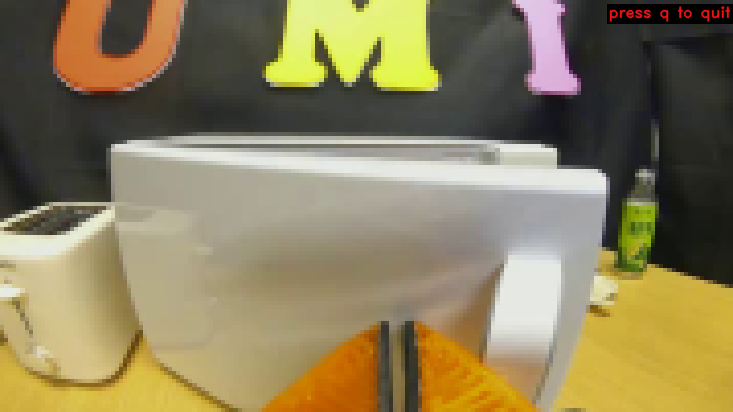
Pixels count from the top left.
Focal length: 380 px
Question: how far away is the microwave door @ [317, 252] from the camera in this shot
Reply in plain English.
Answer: The z-distance from the camera to the microwave door @ [317, 252] is 16.7 centimetres.

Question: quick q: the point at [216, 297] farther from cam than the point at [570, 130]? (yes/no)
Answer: no

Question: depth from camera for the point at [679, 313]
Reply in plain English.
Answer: The z-distance from the camera to the point at [679, 313] is 36.2 centimetres.

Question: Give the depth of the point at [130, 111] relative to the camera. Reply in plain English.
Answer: The estimated depth of the point at [130, 111] from the camera is 55.4 centimetres.

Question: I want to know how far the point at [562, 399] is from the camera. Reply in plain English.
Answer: The point at [562, 399] sits 26.5 centimetres from the camera.

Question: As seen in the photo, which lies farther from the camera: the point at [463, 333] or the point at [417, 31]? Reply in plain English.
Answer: From the camera's viewpoint, the farther of the point at [463, 333] and the point at [417, 31] is the point at [417, 31].

